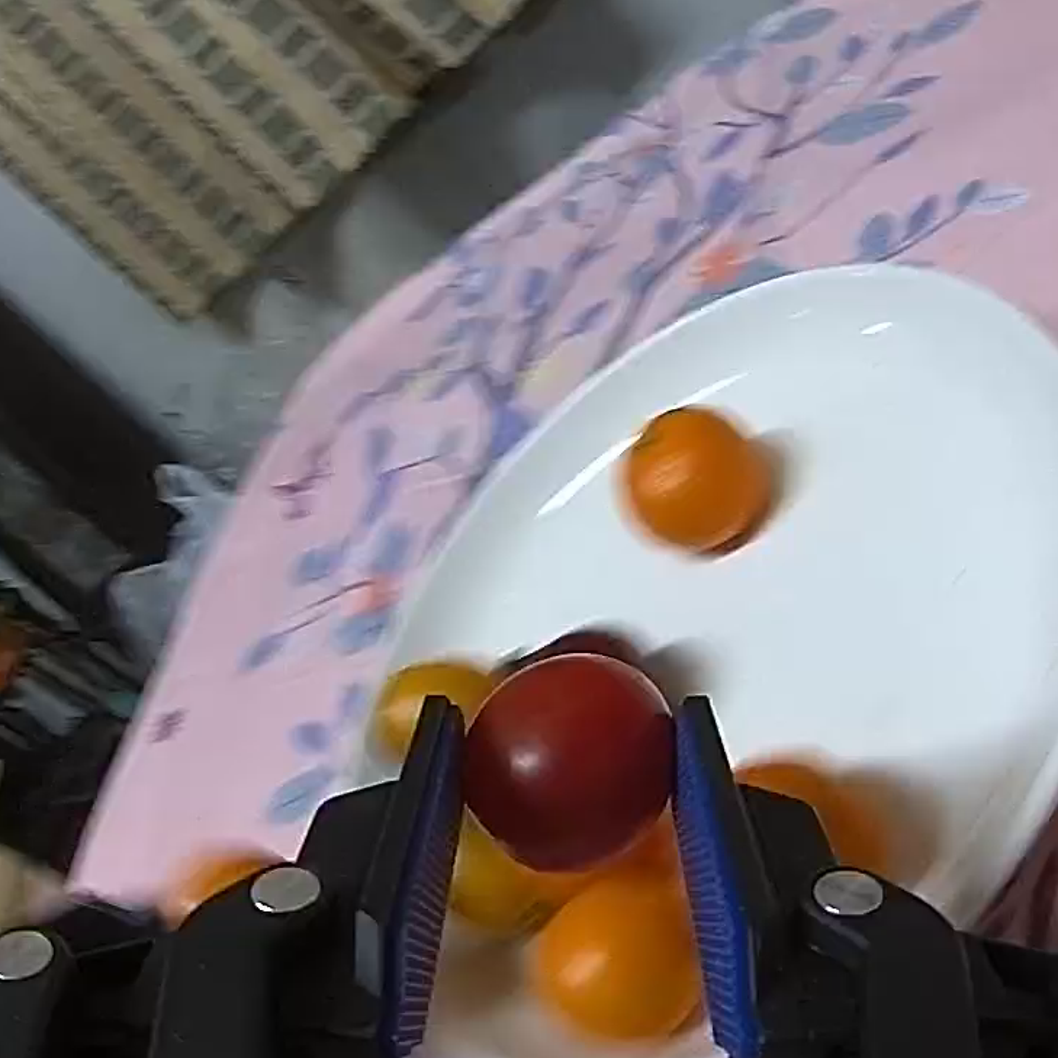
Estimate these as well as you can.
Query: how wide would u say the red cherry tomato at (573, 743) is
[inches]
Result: around 1.1 in
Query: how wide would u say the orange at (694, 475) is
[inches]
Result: around 1.7 in
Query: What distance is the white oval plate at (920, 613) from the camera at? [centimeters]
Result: around 20.8 cm
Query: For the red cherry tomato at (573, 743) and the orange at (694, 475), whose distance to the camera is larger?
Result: the orange
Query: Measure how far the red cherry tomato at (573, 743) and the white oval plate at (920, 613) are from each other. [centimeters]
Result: around 13.1 cm
